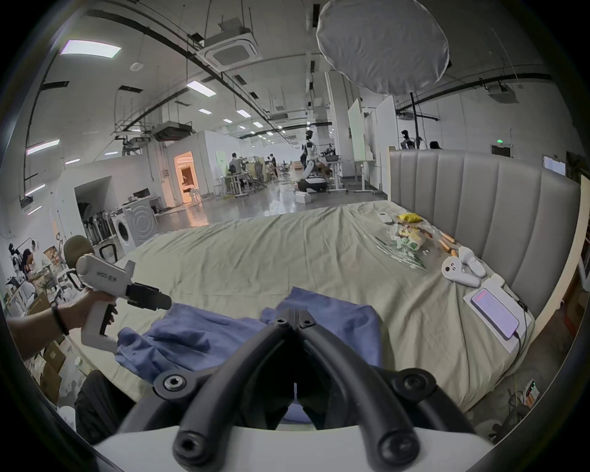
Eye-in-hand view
(1) Can you tell how far pixel x=417, y=264 is from the camera?
Solution: It's about 45 cm away.
(2) What margin of depth does pixel x=269, y=175 have over pixel x=283, y=205?
Solution: It's 335 cm farther away.
(3) Is pixel x=304, y=104 or is pixel x=330, y=191 the farther one from the camera?
Solution: That would be pixel x=304, y=104.
(4) Depth reading at pixel x=350, y=96?
Solution: It's roughly 455 cm from the lens.
(5) What's the depth to pixel x=339, y=133?
Solution: Depth: 507 cm.
